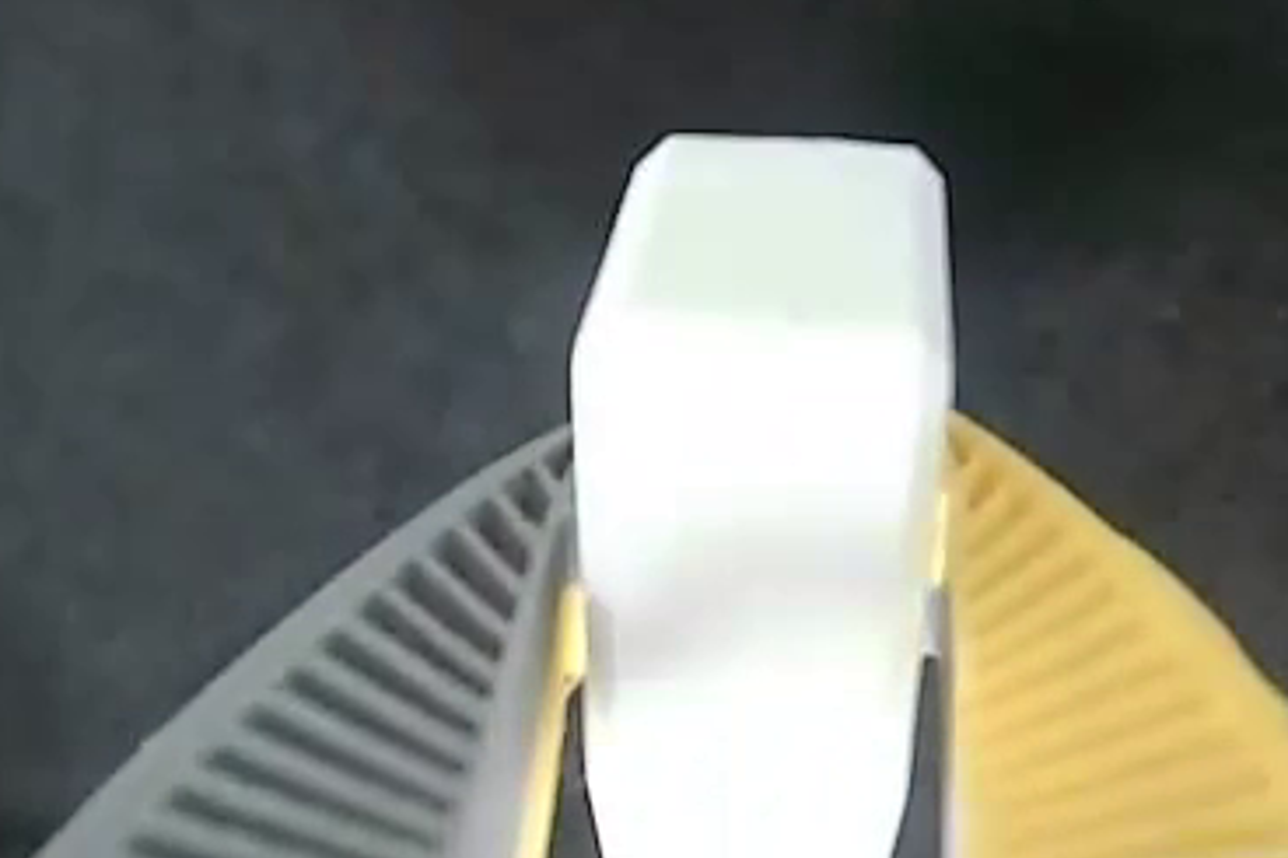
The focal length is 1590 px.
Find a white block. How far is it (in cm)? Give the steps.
Pixel: (761, 365)
Endpoints: (577, 529), (934, 541)
Size in pixels = sqrt((934 - 577)^2 + (541 - 529)^2) = 357 px
True size ≈ 2.3 cm
Depth = focal length * true size / size in pixels = 1590 * 2.3 / 357 = 10.2 cm
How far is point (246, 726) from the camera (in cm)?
9.2
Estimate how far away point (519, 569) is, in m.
0.106
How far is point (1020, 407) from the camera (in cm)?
14.3
